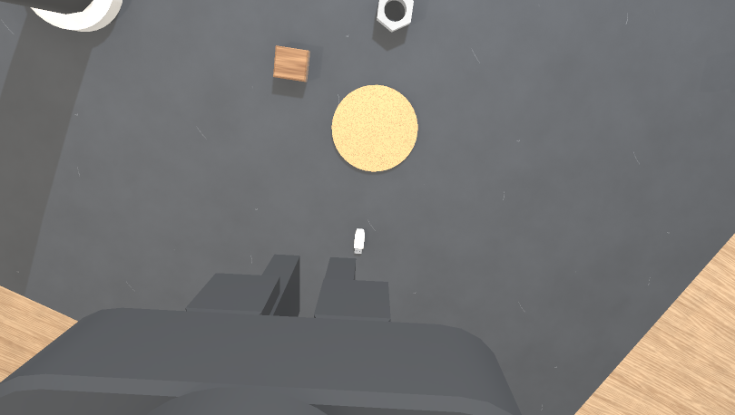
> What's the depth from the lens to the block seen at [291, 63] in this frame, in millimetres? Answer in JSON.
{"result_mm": 412}
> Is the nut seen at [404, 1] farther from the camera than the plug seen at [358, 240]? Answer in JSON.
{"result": false}
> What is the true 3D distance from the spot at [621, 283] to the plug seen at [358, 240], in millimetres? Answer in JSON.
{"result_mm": 312}
